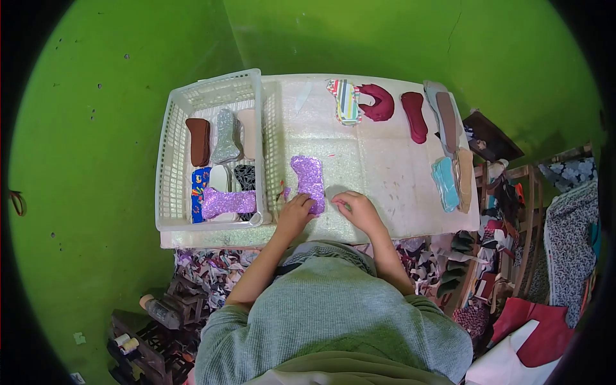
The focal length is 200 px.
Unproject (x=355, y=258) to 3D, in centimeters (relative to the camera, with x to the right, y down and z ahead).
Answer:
(9.7, 15.5, 42.6)

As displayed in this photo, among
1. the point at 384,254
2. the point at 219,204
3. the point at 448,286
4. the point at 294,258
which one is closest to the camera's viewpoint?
the point at 384,254

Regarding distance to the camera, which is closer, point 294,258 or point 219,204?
point 294,258

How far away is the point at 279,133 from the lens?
23.31 inches

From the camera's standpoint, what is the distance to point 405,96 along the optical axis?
608mm

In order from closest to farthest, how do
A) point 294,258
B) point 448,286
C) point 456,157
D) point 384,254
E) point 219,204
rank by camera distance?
point 384,254 < point 294,258 < point 219,204 < point 456,157 < point 448,286

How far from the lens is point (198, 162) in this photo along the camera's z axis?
51.8 cm

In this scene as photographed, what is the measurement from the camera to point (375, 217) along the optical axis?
418mm

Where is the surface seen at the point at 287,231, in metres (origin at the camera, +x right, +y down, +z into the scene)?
(-0.058, 0.094, 0.442)

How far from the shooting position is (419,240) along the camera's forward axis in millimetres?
1128

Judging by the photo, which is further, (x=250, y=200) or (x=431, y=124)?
(x=431, y=124)

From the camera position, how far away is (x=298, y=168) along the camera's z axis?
1.869 ft

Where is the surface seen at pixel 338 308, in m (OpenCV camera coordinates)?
(0.032, 0.146, 0.213)

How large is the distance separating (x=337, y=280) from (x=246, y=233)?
362mm

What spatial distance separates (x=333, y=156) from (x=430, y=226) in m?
0.40

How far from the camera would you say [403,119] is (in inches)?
24.43

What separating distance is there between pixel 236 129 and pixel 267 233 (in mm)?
339

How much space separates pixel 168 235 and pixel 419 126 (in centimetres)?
92.3

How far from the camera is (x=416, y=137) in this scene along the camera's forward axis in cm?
59.0

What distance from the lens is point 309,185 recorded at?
0.56 meters

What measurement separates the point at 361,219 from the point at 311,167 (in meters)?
0.23

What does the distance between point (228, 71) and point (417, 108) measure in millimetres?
1113

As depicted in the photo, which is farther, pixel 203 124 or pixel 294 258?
pixel 203 124
